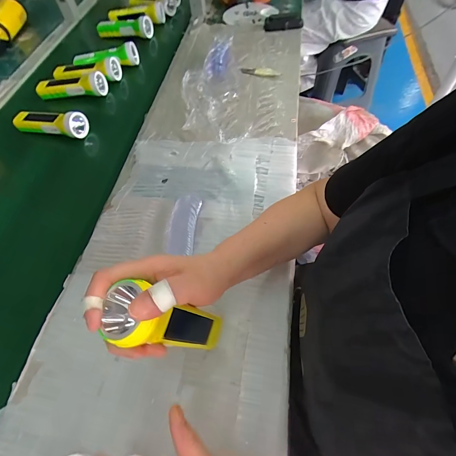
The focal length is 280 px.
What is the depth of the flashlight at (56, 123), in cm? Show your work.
Opposite edges: (13, 118), (89, 128)
True span ≈ 15.4 cm
Apparent span = √((89 - 13)² + (128 - 118)²) = 77 px
Depth = focal length · true span / apparent span = 280 · 15.4 / 77 = 56.0 cm
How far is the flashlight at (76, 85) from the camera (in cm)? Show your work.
Opposite edges: (35, 87), (108, 83)
True span ≈ 15.6 cm
Apparent span = √((108 - 35)² + (87 - 83)²) = 73 px
Depth = focal length · true span / apparent span = 280 · 15.6 / 73 = 59.8 cm
